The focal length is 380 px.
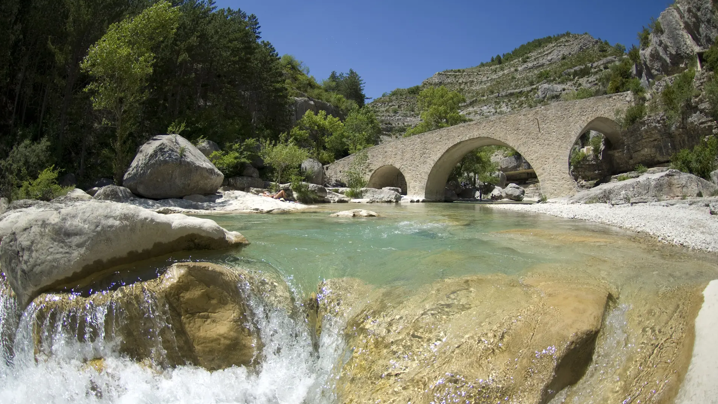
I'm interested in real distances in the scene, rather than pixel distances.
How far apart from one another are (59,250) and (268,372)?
2.27 metres

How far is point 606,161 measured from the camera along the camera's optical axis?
72.8 ft

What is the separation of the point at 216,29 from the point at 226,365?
73.5 ft

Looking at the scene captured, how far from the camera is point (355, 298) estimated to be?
350cm

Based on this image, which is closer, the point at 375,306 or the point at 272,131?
the point at 375,306

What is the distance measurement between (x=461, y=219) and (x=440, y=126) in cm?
2521

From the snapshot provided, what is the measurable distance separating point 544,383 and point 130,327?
3.18 meters

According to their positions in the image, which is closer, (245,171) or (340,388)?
(340,388)

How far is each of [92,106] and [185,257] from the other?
54.6 ft

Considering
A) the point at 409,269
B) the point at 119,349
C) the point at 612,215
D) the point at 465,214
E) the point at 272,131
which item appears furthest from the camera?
the point at 272,131

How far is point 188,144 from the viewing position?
14.4 metres

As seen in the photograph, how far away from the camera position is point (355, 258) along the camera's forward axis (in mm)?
4925

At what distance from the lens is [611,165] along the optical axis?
72.1 feet

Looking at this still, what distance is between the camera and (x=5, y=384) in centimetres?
316

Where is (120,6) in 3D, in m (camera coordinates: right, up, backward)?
(-10.45, 8.56, -16.78)

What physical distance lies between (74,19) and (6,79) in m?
3.45

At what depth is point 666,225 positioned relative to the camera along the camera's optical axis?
284 inches

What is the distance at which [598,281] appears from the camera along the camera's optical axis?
3.69 m

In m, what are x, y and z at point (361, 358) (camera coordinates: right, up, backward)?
(0.02, -1.15, -2.81)

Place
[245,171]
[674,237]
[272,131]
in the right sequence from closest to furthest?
[674,237]
[245,171]
[272,131]

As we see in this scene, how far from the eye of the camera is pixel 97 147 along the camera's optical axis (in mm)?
17020

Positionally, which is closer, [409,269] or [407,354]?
[407,354]

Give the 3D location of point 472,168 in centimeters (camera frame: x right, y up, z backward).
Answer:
(858, 252, -2891)
